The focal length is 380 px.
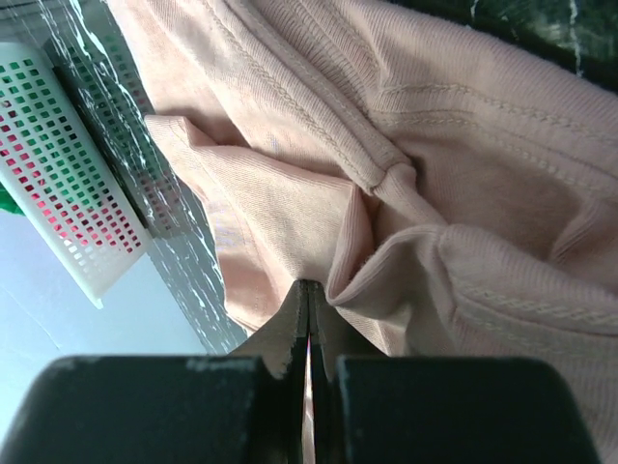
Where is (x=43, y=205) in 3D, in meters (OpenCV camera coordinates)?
(-0.306, -0.035, 0.426)

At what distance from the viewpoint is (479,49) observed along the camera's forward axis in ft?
0.245

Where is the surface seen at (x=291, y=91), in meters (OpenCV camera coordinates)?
(-0.006, -0.041, 0.106)

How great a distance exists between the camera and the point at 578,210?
7.6 centimetres

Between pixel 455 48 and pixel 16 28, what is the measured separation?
0.607 metres

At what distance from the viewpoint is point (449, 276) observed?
3.71 inches

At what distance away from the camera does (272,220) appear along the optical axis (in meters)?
0.144

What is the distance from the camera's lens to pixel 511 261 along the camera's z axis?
8.2cm

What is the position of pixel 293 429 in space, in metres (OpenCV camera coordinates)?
(-0.003, 0.032, 0.061)

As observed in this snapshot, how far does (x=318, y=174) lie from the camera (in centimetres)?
12.0

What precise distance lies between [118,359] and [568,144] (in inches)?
3.20

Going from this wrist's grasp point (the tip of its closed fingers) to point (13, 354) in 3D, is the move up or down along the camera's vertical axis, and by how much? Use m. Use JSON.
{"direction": "down", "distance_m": 0.187}

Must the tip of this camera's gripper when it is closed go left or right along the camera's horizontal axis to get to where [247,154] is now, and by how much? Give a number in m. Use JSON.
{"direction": "left", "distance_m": 0.022}

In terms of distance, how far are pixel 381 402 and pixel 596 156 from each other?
0.217 feet

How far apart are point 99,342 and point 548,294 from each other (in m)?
0.841

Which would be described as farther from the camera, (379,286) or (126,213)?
(126,213)

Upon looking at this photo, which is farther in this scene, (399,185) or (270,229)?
(270,229)

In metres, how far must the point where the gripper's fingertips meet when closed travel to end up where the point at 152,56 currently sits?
0.122

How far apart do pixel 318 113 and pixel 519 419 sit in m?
0.089

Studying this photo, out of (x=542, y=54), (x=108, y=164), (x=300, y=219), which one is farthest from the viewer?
(x=108, y=164)

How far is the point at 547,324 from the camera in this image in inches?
3.06

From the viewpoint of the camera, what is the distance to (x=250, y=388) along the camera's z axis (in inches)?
1.33

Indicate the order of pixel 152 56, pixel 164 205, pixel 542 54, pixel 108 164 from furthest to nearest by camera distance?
pixel 108 164 > pixel 164 205 > pixel 152 56 > pixel 542 54

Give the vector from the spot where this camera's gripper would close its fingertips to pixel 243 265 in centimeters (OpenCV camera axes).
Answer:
(-3.8, -0.3, 6.7)

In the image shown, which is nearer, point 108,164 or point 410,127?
point 410,127

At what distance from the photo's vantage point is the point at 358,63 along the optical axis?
0.317ft

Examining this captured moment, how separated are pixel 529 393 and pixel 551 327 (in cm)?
5.5
